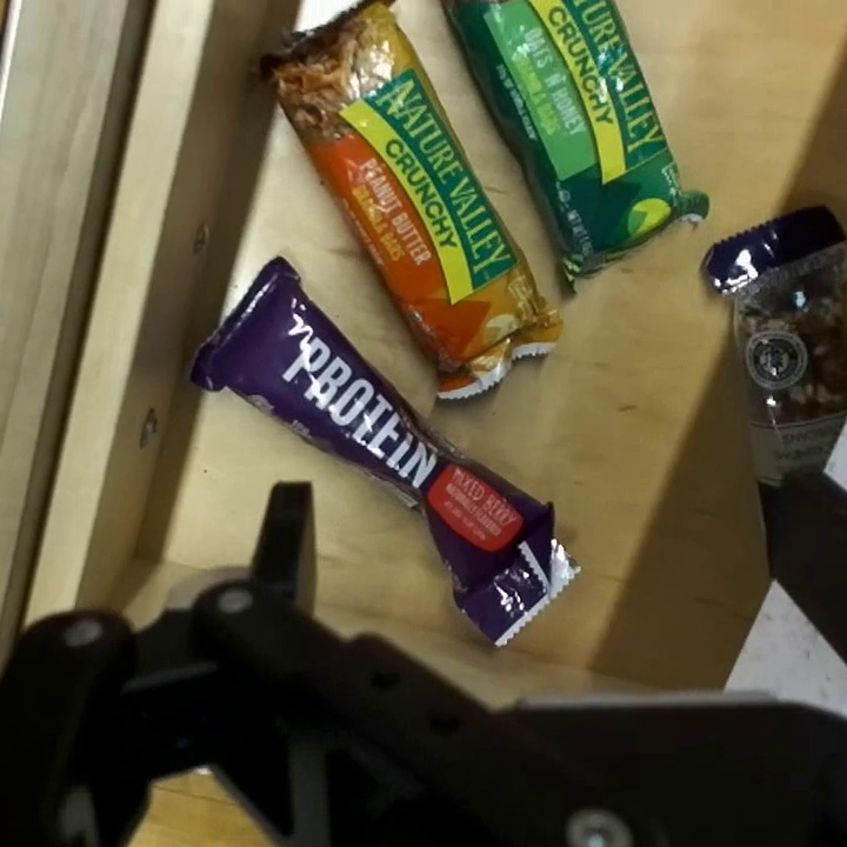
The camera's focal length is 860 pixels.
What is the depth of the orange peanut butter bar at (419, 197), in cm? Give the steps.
Real span: about 4.0 cm
Endpoints: (354, 231), (471, 170)
Span in pixels = sqrt((471 - 354)^2 + (231 - 170)^2) = 132 px
Distance = focal length * real span / span in pixels = 860 * 4.0 / 132 = 26.1 cm
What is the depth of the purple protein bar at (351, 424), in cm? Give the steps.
Real span: about 14.6 cm
Endpoints: (231, 313), (547, 605)
Span in pixels = sqrt((547 - 231)^2 + (605 - 313)^2) = 430 px
Distance = focal length * real span / span in pixels = 860 * 14.6 / 430 = 29.2 cm
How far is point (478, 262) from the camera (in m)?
0.266
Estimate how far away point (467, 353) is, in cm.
27.9
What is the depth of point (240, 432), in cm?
30.4
